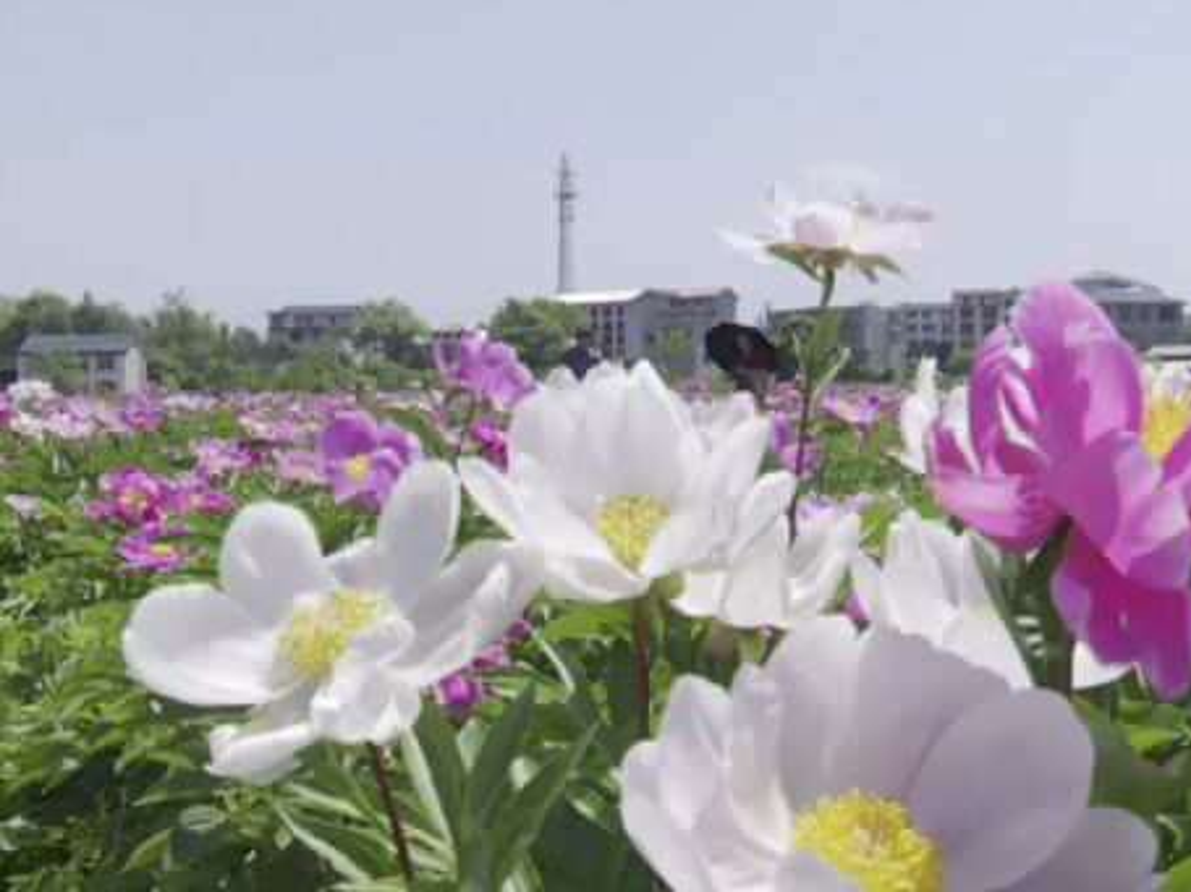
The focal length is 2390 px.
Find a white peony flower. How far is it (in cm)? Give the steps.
Pixel: (323, 623)
Opposite edges: (150, 686), (506, 561)
Size in the image = sqrt((506 - 150)^2 + (686 - 561)^2) = 377 px
True size ≈ 10.8 cm
Distance = focal length * true size / size in the image = 2390 * 10.8 / 377 = 68.5 cm
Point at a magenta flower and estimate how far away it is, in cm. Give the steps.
Pixel: (1079, 482)
Opposite edges: (1011, 315), (1173, 691)
Size in the image = sqrt((1173 - 1011)^2 + (691 - 315)^2) = 409 px
True size ≈ 11.7 cm
Distance = focal length * true size / size in the image = 2390 * 11.7 / 409 = 68.4 cm
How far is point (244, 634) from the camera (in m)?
0.687
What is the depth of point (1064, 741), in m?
0.681
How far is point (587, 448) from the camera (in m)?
0.687
